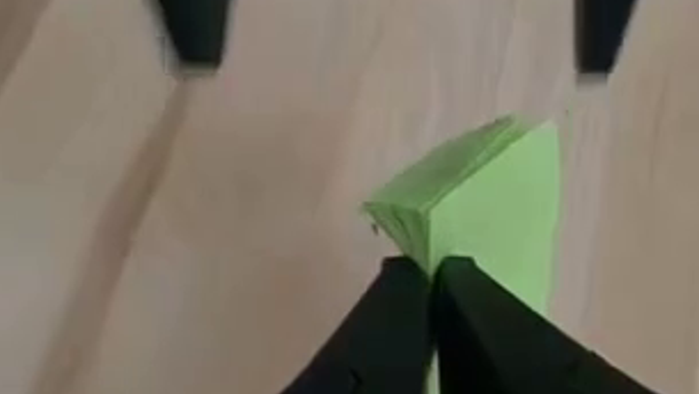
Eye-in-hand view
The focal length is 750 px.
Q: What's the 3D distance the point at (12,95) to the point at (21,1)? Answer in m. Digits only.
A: 0.028
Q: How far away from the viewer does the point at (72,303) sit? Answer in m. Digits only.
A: 0.190
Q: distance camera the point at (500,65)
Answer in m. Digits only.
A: 0.255
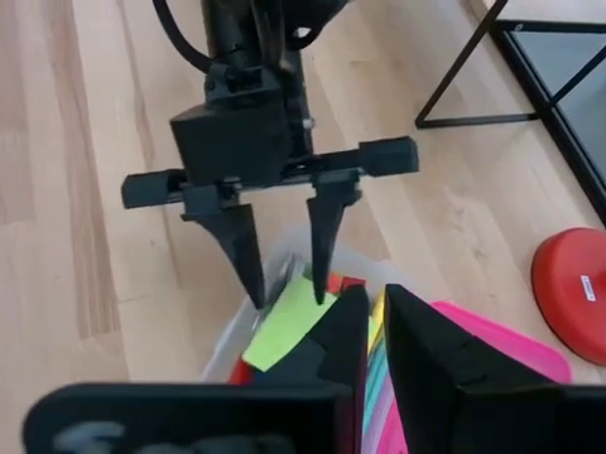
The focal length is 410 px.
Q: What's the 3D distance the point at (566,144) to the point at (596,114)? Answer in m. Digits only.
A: 1.913
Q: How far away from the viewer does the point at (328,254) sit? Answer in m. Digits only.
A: 0.269
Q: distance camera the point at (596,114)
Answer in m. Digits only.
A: 1.978
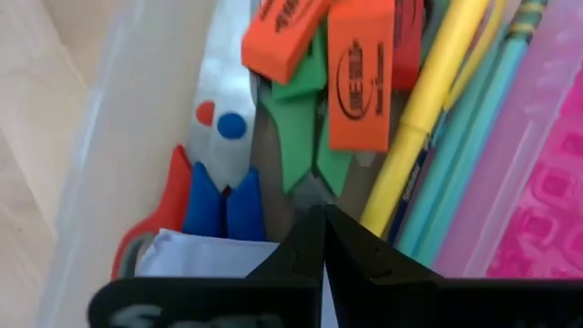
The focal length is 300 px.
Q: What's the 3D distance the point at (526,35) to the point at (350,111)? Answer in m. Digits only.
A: 0.062
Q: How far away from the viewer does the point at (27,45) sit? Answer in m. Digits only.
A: 0.133
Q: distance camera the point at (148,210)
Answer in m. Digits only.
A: 0.133
